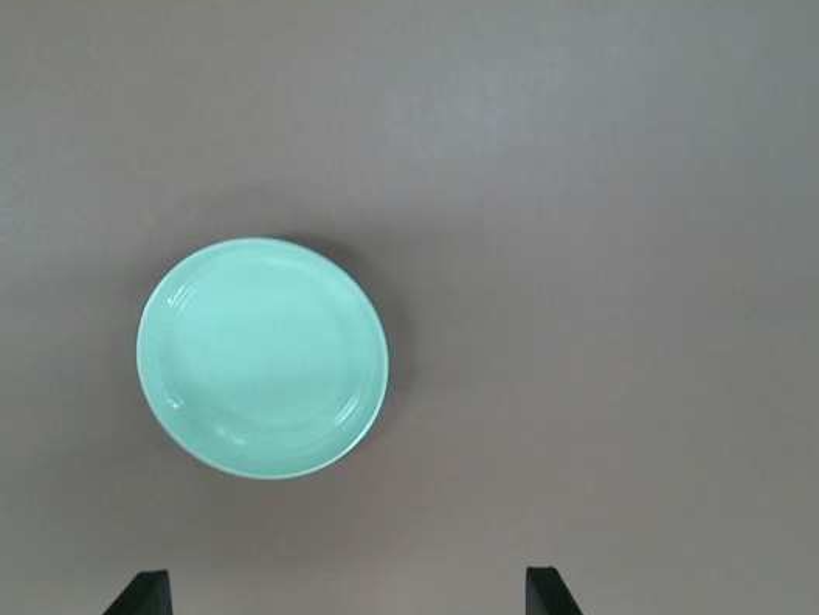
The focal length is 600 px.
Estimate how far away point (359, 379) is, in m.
0.494
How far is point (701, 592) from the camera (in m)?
0.558
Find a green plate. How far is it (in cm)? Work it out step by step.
Location: (262, 350)
Endpoints: (173, 269), (351, 446)
Size in pixels = sqrt((351 - 173)^2 + (446 - 269)^2) = 251 px
Real size ≈ 19.6 cm
Depth = focal length * real size / size in pixels = 600 * 19.6 / 251 = 46.9 cm
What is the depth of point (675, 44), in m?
0.419
